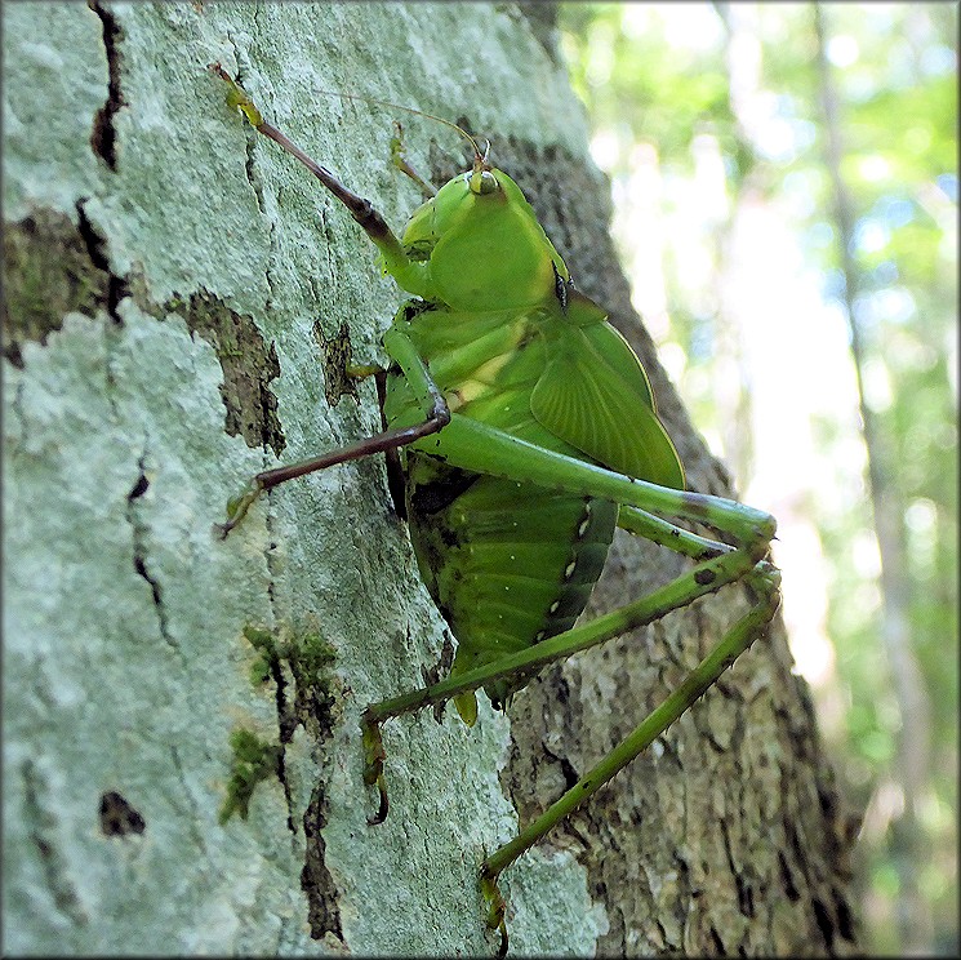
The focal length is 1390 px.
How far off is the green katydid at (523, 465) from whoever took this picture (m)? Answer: 0.143
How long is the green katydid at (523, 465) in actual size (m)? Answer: 0.070
